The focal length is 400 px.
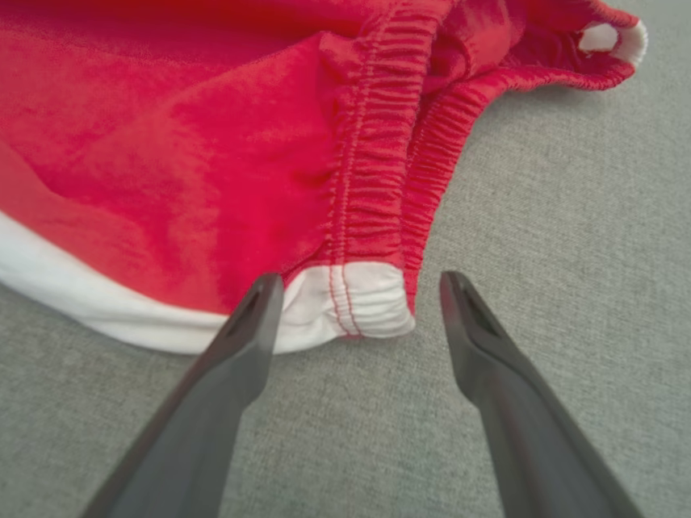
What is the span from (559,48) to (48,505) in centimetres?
24.7

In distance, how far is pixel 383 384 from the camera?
0.411 ft

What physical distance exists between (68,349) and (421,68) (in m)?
0.127

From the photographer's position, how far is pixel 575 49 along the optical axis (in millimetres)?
172

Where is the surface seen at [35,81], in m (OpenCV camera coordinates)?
(-0.104, -0.060, 0.129)

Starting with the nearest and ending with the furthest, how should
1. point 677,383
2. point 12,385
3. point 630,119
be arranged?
point 12,385 < point 677,383 < point 630,119

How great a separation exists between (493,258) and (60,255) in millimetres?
139

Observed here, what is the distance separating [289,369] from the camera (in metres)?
0.121

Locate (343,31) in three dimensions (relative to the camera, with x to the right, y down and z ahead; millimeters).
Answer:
(-1, -78, 134)

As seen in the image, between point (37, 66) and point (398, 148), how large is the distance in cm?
12.7

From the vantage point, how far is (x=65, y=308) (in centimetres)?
11.2

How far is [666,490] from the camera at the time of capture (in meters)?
0.134

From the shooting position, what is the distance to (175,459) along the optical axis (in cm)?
6.1

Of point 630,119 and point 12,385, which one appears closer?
point 12,385

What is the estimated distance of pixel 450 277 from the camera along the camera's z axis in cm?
9.9

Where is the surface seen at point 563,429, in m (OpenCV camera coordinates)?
(0.035, 0.027, 0.063)

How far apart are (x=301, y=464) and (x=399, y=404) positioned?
0.111 feet

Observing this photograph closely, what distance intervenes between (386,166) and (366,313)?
0.133ft

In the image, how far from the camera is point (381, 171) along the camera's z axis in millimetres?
108

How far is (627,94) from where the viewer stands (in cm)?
20.0

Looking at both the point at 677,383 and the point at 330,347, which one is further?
the point at 677,383

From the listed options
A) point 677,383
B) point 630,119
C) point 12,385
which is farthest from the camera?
point 630,119
